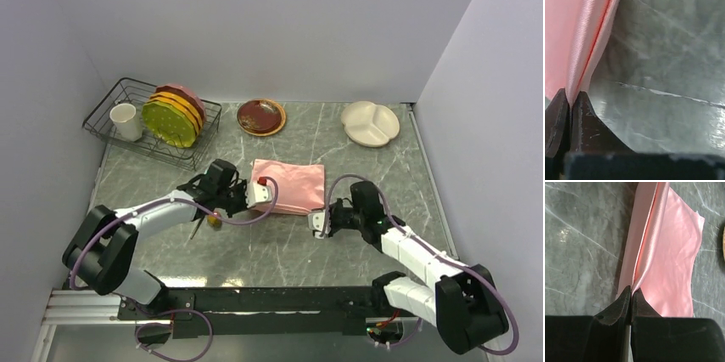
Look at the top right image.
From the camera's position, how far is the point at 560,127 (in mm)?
92

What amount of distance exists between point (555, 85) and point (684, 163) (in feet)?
0.596

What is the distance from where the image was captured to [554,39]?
198 millimetres

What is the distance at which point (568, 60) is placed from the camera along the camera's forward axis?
190 millimetres

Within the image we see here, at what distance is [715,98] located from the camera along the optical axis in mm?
197

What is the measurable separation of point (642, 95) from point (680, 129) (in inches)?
1.35

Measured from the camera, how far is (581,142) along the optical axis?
0.266ft

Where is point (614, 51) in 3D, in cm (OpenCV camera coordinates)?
(-1.4, -2.7, 19.6)

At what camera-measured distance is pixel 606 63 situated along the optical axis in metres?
0.199

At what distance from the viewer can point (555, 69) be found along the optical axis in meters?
0.202

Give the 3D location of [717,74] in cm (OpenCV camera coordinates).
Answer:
(5.3, -1.1, 19.3)

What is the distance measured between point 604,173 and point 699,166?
11mm

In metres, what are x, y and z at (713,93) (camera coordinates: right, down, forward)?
(0.051, 0.002, 0.196)

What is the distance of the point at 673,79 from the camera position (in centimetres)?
19.6

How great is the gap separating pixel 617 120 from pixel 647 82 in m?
0.035

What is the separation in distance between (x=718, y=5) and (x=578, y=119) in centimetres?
13.0

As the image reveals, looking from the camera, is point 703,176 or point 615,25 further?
point 615,25

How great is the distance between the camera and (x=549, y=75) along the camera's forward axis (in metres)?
0.203
